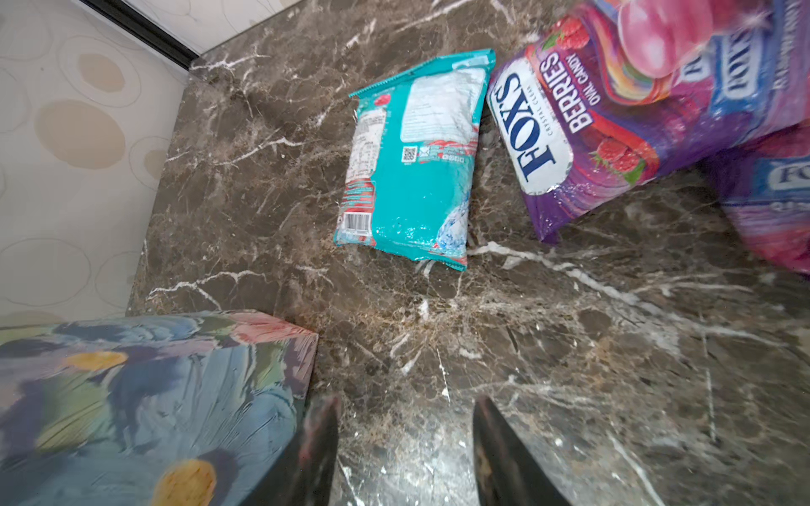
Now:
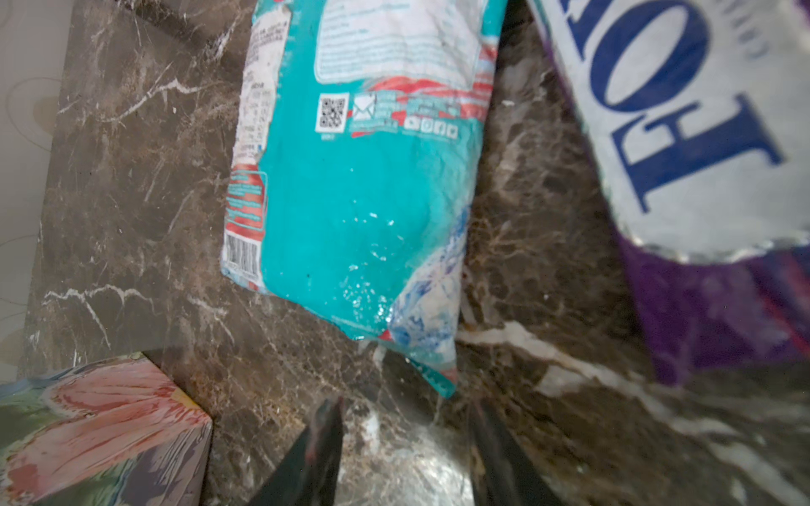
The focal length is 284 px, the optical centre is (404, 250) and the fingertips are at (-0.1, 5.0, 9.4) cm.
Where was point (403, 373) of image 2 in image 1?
[440, 276]
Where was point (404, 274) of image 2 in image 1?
[443, 217]
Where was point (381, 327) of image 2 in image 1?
[433, 242]
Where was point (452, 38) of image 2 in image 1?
[460, 124]
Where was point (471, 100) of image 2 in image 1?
[469, 148]
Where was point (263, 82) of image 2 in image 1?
[372, 141]
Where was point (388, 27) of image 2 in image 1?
[434, 121]
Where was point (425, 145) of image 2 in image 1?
[451, 165]
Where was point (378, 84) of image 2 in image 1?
[430, 142]
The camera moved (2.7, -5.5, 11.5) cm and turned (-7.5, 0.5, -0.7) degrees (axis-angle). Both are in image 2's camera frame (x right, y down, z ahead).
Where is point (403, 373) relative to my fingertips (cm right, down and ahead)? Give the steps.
Same point in image 1: (440, 276)
Lens distortion: small
With the camera's turn undone = (440, 276) rotated by (7.5, -0.5, 0.7) degrees = (437, 239)
Parallax in y = 239 - 373 = -134 px
Pixels from centre = 239 - 250 = -11 px
Depth = (focal length · move down - pixels from centre · move ahead) / parallax = (284 · (-5.5) - (-11) · 11.5) / (-134) = (-1562 - (-126.5)) / (-134) = -1435.5 / (-134) = 10.7 cm
Right of the camera ≈ -0.1 cm
Down from the camera ≈ 4.3 cm
Offset = (right, down, depth) - fingertips = (-0.1, 4.3, 10.7) - (-0.1, 5.0, 9.4) = (0.0, -0.7, 1.3) cm
Is that point where the fingertips would close? maybe
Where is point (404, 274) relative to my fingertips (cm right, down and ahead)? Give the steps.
Same point in image 1: (443, 217)
Lens distortion: small, but non-square pixels can throw off triangulation
Depth by eye ≈ 8.4 cm
Right of the camera = (x - centre x) · depth / focal length = (404 - 404) · 8.4 / 284 = 0.0 cm
Down from the camera = (y - centre y) · depth / focal length = (274 - 250) · 8.4 / 284 = 0.7 cm
Offset = (right, down, depth) - fingertips = (0.0, 0.7, 8.4) - (-0.1, 5.0, 9.4) = (0.1, -4.3, -1.0) cm
Is that point where the fingertips would close? no
